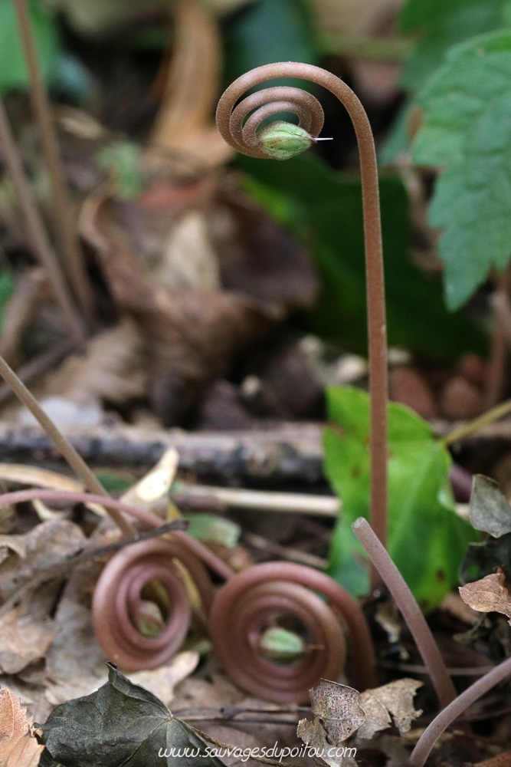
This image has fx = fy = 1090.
Tell me how wide the brown coiled spiral at (292,602) is. Report lengths in cm. Format: JSON
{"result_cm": 2}
Checking: how far is the brown coiled spiral at (292,602) from the green seed capsule at (284,140)? Report lengths in cm. Format: JSON
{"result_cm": 6}
What's farther from the viewpoint: the green seed capsule at (284,140) or the brown coiled spiral at (292,602)? Format: JSON
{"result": "brown coiled spiral"}
